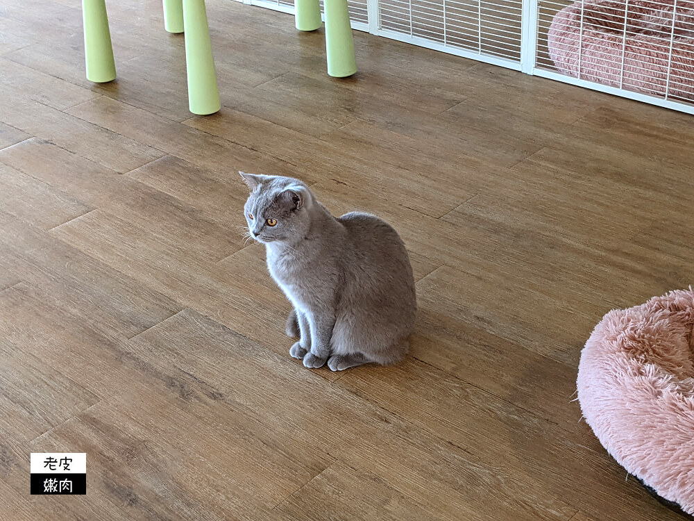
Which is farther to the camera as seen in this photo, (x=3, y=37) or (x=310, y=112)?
(x=3, y=37)

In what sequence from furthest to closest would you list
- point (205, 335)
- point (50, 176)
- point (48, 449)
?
1. point (50, 176)
2. point (205, 335)
3. point (48, 449)

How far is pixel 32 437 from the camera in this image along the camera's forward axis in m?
1.41

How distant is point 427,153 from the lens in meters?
2.25

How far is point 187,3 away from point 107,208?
70cm

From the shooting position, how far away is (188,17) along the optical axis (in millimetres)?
2398

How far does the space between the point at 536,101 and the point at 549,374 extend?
1227 millimetres

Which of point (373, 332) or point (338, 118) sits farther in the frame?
point (338, 118)

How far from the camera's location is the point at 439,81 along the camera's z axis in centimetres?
264

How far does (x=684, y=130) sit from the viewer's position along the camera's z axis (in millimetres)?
2230

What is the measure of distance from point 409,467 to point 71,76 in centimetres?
215

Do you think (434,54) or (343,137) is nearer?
(343,137)

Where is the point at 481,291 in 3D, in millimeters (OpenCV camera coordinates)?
(287, 66, 1707)

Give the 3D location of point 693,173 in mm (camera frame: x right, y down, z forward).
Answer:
(883, -222, 2047)

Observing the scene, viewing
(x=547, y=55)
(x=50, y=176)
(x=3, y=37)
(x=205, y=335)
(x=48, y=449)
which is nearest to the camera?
(x=48, y=449)

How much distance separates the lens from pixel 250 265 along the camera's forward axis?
72.8 inches

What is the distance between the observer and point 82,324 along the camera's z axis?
168cm

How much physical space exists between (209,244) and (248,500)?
2.61ft

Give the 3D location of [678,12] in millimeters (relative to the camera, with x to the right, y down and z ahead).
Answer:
(1083, -811, 2627)

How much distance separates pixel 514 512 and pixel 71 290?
1.08m

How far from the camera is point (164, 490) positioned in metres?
1.30

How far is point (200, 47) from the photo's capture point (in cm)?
244

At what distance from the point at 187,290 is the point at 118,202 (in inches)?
18.8
